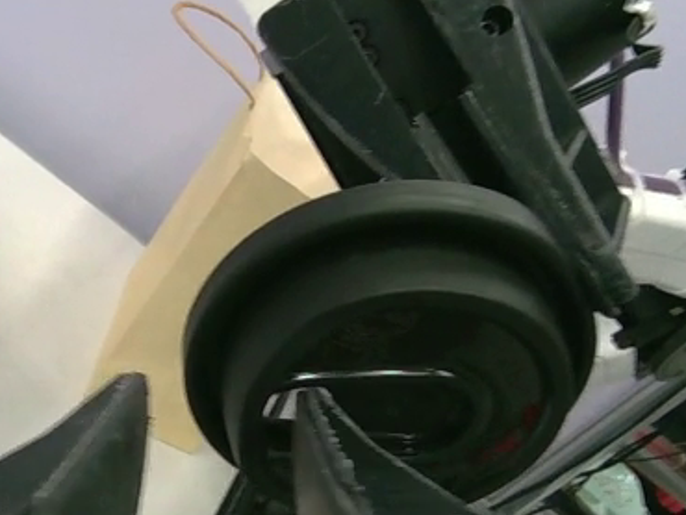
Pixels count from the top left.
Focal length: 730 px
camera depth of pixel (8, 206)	71.4 cm
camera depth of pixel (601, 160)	22.5 cm
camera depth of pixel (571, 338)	14.9 cm
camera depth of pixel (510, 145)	17.2 cm
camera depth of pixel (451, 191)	13.8 cm
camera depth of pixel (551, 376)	14.3 cm
